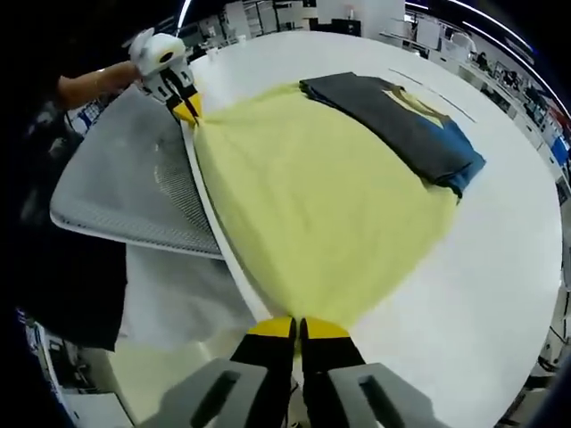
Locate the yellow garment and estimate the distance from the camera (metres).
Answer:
(312,187), 0.171 metres

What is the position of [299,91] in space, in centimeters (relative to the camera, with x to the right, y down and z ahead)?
(0.8, -25.4, 27.8)

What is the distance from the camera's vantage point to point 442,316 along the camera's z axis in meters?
0.117

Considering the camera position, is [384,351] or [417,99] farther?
[417,99]

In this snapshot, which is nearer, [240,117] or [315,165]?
[315,165]

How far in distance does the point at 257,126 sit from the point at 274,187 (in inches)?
4.70

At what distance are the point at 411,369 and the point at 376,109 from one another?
0.337 metres

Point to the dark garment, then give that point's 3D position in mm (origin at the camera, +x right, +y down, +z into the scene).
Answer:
[401,120], at (163, -166, 218)

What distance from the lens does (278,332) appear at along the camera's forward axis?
91 mm

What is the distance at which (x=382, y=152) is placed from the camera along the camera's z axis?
0.633ft

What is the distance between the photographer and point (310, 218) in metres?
0.155

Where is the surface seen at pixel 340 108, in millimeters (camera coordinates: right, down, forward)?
(70, -187, 240)

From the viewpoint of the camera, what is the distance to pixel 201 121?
0.242 m

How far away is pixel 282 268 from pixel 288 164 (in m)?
0.110

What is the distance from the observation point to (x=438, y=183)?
0.557 ft

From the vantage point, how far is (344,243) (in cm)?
14.3

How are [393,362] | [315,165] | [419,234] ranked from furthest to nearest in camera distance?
[315,165]
[419,234]
[393,362]

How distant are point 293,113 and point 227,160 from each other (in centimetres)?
12.8

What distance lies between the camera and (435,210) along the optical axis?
0.156 m
